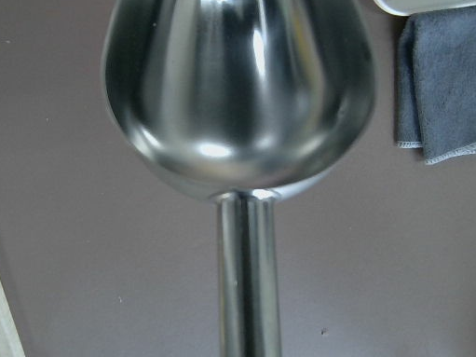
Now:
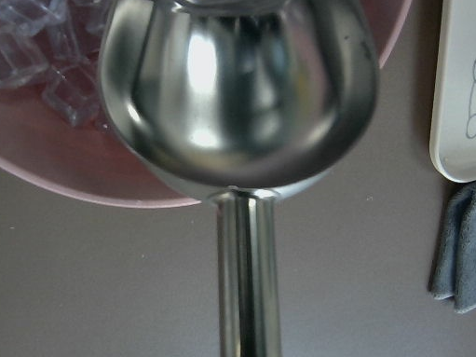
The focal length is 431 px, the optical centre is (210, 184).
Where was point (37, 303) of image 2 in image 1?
[28, 115]
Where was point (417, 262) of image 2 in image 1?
[378, 108]
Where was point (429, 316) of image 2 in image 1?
[401, 171]
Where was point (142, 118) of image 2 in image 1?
moved
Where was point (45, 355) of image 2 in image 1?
[34, 169]
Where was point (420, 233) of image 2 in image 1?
[375, 76]
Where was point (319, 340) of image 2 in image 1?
hidden
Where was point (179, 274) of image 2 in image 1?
hidden
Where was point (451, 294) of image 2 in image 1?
[418, 143]
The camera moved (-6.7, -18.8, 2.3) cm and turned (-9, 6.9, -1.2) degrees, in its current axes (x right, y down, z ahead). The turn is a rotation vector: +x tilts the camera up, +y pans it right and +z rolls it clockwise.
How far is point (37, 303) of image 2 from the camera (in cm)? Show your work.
Same point in image 1: (28, 115)
Lens distortion: small
Without the rotation = (28, 115) rotated by (9, -6.9, 1.2) degrees = (-44, 31)
Parallax in y = 31 - 303 = -272 px
Pixels from centre = 31 - 184 = -153 px
Depth = (focal length · move down - pixels from centre · move ahead) / parallax = (431 · (-18.8) - (-153) · 2.3) / (-272) = (-8102.8 - (-351.9)) / (-272) = -7750.9 / (-272) = 28.5 cm
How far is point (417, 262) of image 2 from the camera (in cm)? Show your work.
Same point in image 1: (378, 108)
Lens distortion: small
Without the rotation = (378, 108) rotated by (9, -6.9, 1.2) degrees = (328, 43)
Parallax in y = 43 - 262 = -219 px
Pixels from centre = 43 - 184 = -141 px
Depth = (focal length · move down - pixels from centre · move ahead) / parallax = (431 · (-18.8) - (-141) · 2.3) / (-219) = (-8102.8 - (-324.3)) / (-219) = -7778.5 / (-219) = 35.5 cm
